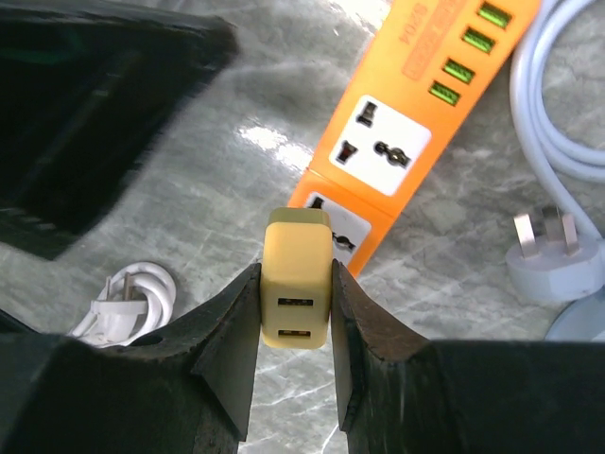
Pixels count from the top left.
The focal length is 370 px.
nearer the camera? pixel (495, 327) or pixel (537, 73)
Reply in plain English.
Should be pixel (537, 73).

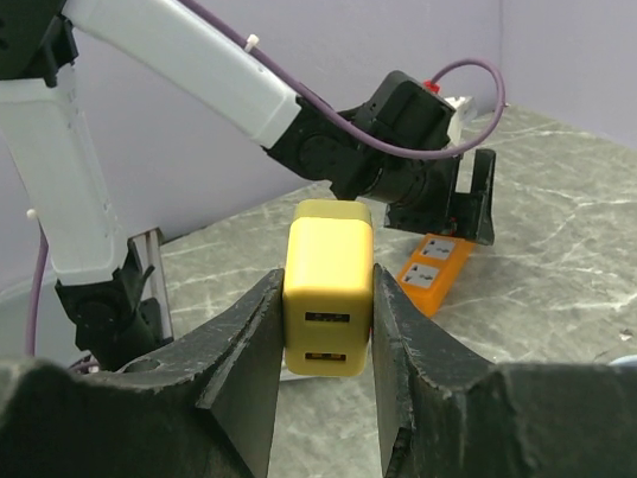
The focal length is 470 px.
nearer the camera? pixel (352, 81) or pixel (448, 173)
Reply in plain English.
Should be pixel (448, 173).

